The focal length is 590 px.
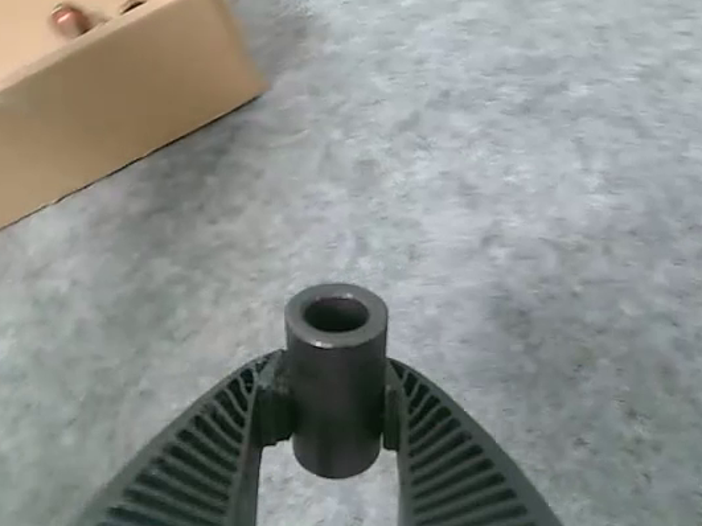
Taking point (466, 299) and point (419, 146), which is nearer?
point (466, 299)

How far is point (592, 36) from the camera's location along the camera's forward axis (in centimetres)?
27.5

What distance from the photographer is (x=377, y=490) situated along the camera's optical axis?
0.211 m

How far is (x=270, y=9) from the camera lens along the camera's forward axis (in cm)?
33.0

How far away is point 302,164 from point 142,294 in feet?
0.304

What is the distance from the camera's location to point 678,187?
0.768ft

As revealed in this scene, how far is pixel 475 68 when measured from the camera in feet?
0.923

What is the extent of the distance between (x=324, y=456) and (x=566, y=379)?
4.79 inches

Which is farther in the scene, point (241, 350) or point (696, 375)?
point (241, 350)

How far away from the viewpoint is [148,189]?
0.293m

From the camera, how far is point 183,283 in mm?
266

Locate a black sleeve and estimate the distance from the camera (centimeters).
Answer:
(335, 377), 11.1 centimeters

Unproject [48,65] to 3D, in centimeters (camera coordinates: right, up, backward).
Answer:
(-12.0, 7.8, -24.3)

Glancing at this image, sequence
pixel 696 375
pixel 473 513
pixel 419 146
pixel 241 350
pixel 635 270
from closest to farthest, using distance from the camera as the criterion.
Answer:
pixel 473 513
pixel 696 375
pixel 635 270
pixel 241 350
pixel 419 146

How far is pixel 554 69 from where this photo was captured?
27.1cm

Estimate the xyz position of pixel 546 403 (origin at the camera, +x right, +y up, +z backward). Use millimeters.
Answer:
(70, -50, -211)

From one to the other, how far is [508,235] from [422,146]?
0.195 feet

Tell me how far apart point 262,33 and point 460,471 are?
28.5cm
